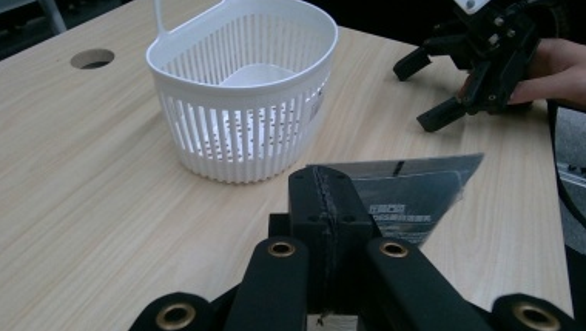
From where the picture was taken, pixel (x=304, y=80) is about 8.9 in away.
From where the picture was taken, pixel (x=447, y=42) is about 14.4 in away.
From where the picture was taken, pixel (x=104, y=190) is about 10.6 in away.
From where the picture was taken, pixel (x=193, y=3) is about 20.9 in away.
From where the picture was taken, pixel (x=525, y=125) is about 14.6 in away.
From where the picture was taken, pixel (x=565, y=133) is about 55.2 in away.
